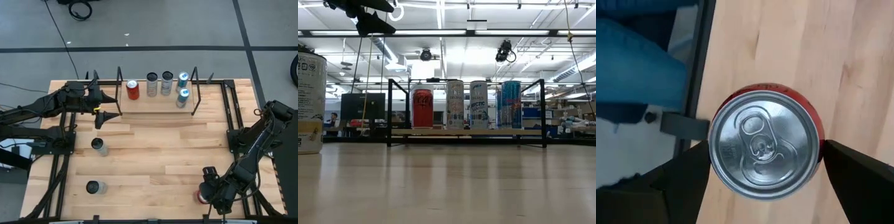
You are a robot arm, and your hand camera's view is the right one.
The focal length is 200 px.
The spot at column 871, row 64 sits 19.3 centimeters from the camera.
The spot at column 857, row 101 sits 19.6 centimeters from the camera.
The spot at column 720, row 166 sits 9.7 centimeters from the camera.
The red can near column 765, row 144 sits 9.6 centimeters from the camera.
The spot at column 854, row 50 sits 19.6 centimeters from the camera.
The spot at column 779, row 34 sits 21.2 centimeters from the camera.
